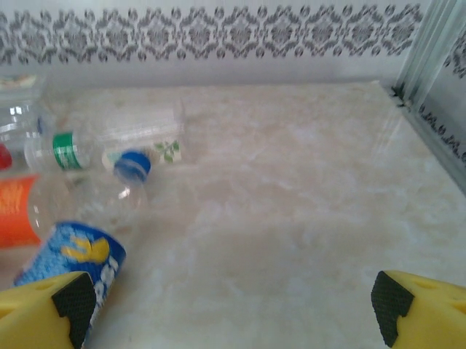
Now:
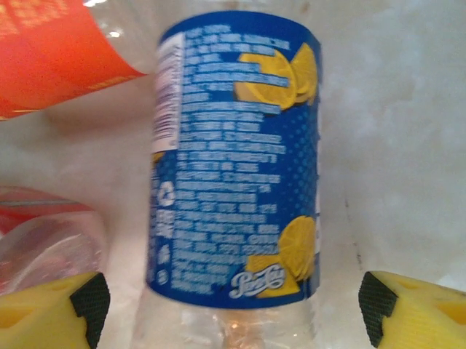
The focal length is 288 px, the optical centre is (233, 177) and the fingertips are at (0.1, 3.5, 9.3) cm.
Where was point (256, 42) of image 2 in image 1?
[79, 232]
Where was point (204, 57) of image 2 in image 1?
[57, 236]
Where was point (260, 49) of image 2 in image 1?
[79, 235]
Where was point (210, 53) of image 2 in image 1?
[59, 234]
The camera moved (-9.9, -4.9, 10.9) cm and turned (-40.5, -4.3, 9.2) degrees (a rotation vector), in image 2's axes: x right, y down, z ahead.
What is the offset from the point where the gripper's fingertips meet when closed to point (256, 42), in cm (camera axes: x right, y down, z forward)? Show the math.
Same point in image 1: (79, 232)
Lens distortion: small
Corrected for the turn = (79, 232) rotated by (40.5, 4.3, -9.2) degrees = (87, 42)
Disparity in x = 87 − 256 = -169 px
Pixels from centre = 87 − 233 = -146 px
Depth = (focal length × move right − pixels from centre × move ahead) / disparity = (288 × (-9.9) − (-146) × 10.9) / (-169) = (-2851.2 − (-1591.4)) / (-169) = -1259.8 / (-169) = 7.5 cm
Right of the camera = (x − centre x) × depth / focal length = (256 − 233) × 7.5 / 288 = 0.6 cm
Down from the camera = (y − centre y) × depth / focal length = (42 − 177) × 7.5 / 288 = -3.5 cm
Offset = (right, down, depth) − fingertips = (0.6, -3.5, 7.5) − (0.1, 3.5, 9.3) = (0.5, -7.0, -1.8) cm
Would the fingertips close on that exact spot? no
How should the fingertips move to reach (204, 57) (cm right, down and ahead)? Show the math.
Same point in image 1: (57, 236)
Lens distortion: small
Corrected for the turn = (57, 236) rotated by (40.5, 4.3, -9.2) degrees = (68, 50)
Disparity in x = 68 − 204 = -136 px
Pixels from centre = 68 − 233 = -165 px
Depth = (focal length × move right − pixels from centre × move ahead) / disparity = (288 × (-9.9) − (-165) × 10.9) / (-136) = (-2851.2 − (-1798.5)) / (-136) = -1052.7 / (-136) = 7.7 cm
Right of the camera = (x − centre x) × depth / focal length = (204 − 233) × 7.7 / 288 = -0.8 cm
Down from the camera = (y − centre y) × depth / focal length = (57 − 177) × 7.7 / 288 = -3.2 cm
Offset = (right, down, depth) − fingertips = (-0.8, -3.2, 7.7) − (0.1, 3.5, 9.3) = (-0.9, -6.7, -1.6) cm
Would the fingertips close on that exact spot? no
